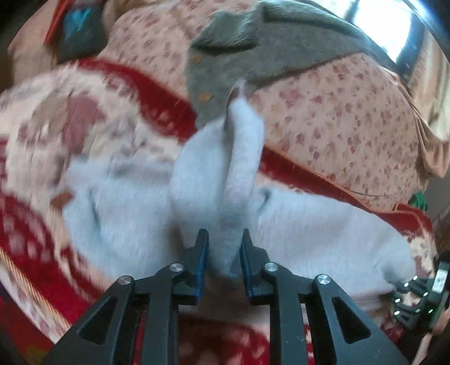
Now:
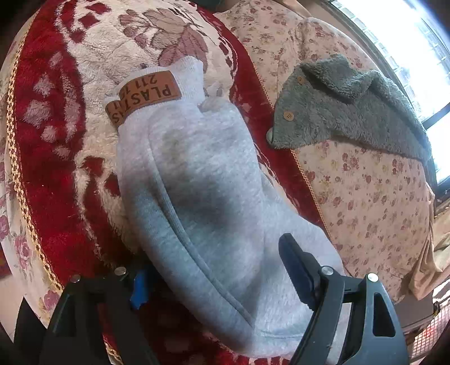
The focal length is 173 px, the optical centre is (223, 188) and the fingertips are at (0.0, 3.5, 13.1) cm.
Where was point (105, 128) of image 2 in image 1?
[60, 220]
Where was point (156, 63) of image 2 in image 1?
[63, 147]
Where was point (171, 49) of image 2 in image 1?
[67, 128]
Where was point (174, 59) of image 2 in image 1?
[73, 133]
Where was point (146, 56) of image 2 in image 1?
[53, 147]
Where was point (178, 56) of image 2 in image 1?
[76, 129]
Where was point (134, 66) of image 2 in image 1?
[50, 162]
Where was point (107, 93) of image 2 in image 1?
[47, 196]
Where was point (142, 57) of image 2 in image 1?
[51, 150]
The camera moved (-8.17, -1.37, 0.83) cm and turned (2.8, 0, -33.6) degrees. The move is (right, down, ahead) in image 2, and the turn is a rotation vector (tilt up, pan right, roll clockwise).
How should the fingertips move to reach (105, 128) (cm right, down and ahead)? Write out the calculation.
In image 1: (60, 220)
Lens distortion: too large to triangulate
Depth by eye ≈ 13.9 cm
Right of the camera ≈ -12.2 cm
Down from the camera ≈ -6.2 cm
Offset = (right, down, depth) − fingertips = (-12.2, -6.2, 13.9) − (0.0, 3.5, 13.1) = (-12.2, -9.7, 0.8) cm
Between the fingers? no
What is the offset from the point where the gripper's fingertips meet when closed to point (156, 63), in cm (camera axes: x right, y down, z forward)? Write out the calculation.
In image 1: (63, 147)
Lens distortion: too large to triangulate
Depth by eye ≈ 17.0 cm
Right of the camera ≈ -8.8 cm
Down from the camera ≈ -16.4 cm
Offset = (right, down, depth) − fingertips = (-8.8, -16.4, 17.0) − (0.0, 3.5, 13.1) = (-8.8, -19.9, 3.9) cm
Between the fingers? no
